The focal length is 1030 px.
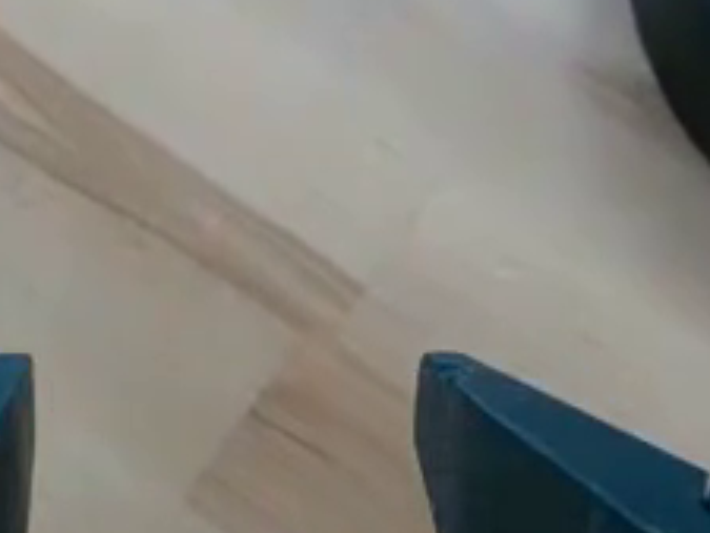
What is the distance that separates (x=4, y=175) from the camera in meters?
0.206

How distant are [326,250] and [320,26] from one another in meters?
0.051

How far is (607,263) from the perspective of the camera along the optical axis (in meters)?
0.223

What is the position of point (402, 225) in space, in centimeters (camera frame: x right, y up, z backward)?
(0.9, 0.9, -21.8)

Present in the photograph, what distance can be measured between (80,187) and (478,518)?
0.136 m

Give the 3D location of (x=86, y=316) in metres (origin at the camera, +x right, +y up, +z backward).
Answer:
(-0.054, -0.010, -0.201)

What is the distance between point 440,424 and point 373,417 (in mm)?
104

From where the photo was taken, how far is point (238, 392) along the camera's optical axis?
0.202 m

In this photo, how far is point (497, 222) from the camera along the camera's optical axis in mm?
221

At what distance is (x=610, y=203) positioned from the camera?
0.743 feet

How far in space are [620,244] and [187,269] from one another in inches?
3.48

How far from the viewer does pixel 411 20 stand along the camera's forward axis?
23.1 cm

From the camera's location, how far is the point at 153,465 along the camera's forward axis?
19.6 centimetres

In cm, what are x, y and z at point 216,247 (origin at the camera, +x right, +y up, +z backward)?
(-2.9, 0.4, -21.0)

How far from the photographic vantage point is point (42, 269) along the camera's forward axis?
0.202 m

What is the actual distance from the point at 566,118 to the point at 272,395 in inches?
3.42

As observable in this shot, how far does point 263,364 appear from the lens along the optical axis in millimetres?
205

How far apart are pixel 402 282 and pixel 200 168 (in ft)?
0.155
